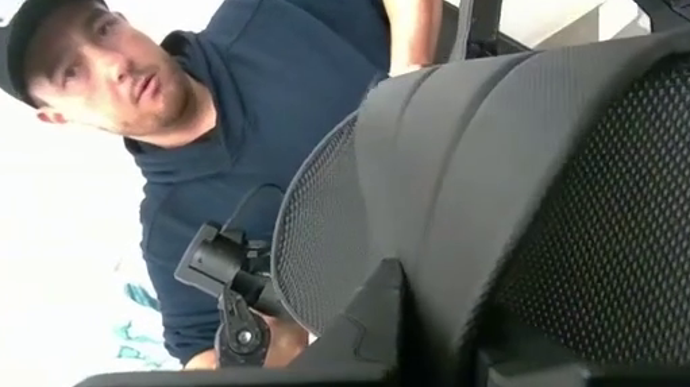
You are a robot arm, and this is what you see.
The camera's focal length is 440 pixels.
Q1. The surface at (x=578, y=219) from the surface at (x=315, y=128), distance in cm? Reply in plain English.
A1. Roughly 49.5 centimetres.

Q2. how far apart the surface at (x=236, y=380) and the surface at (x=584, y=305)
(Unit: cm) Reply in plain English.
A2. It's about 8.9 centimetres.

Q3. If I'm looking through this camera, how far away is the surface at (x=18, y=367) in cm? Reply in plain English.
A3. Somewhere near 262.4 centimetres.

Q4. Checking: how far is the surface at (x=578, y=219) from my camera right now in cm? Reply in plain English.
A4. About 9.6 centimetres from the camera.

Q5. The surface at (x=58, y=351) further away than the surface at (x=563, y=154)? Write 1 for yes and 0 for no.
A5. 1

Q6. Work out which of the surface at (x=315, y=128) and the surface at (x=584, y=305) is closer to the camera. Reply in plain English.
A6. The surface at (x=584, y=305).

